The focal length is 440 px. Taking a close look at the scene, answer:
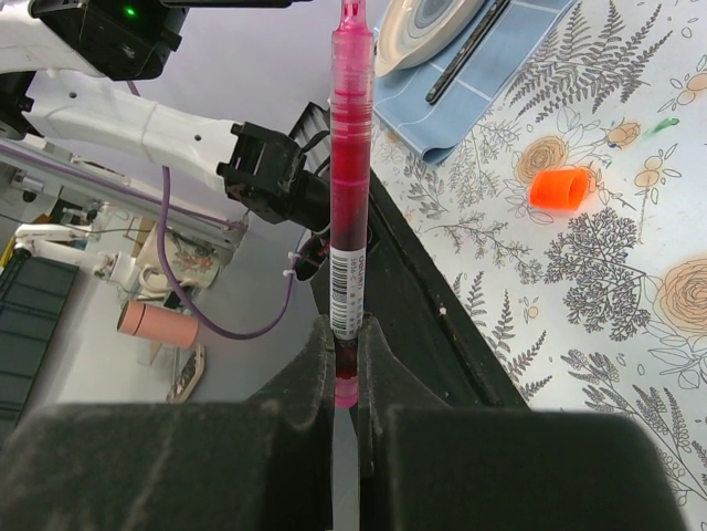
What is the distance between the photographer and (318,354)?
0.11m

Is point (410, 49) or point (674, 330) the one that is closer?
point (674, 330)

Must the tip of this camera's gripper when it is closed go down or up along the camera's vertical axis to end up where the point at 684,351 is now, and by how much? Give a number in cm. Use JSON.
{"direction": "down", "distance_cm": 2.0}

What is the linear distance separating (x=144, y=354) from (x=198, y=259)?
2083 millimetres

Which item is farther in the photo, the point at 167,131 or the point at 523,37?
the point at 167,131

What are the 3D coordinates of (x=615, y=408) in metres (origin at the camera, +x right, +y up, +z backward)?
(0.136, -0.072, -0.222)

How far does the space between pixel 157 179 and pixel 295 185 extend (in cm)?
41.4

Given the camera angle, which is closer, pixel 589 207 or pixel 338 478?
pixel 589 207

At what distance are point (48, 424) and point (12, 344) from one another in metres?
2.74

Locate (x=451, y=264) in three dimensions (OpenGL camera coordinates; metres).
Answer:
(0.079, 0.004, -0.353)

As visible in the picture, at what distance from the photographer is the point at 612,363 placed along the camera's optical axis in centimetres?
23.1

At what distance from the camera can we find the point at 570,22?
0.34 metres

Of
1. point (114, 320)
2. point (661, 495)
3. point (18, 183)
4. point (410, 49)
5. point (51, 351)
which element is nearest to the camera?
point (661, 495)

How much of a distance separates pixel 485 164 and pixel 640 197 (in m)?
0.13

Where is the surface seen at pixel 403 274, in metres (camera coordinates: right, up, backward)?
(0.046, -0.004, -0.403)

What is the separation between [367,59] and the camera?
0.09 metres

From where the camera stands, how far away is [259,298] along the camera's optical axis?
0.66 metres

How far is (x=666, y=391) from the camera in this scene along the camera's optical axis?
20.8 centimetres

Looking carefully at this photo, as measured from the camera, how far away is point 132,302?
788 millimetres

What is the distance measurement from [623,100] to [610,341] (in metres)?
0.16

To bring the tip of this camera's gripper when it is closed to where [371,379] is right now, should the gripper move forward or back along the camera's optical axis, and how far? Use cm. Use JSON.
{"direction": "back", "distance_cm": 5.9}

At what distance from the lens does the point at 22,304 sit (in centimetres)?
232.9

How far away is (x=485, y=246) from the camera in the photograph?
0.33 m

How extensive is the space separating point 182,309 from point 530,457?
106.2cm

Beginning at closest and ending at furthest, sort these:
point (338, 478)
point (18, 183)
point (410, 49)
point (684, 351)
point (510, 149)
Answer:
point (684, 351)
point (510, 149)
point (338, 478)
point (410, 49)
point (18, 183)

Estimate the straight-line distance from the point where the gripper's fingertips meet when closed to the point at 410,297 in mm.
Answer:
240

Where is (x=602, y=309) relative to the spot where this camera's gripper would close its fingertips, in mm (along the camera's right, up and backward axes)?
(143, -3, -96)
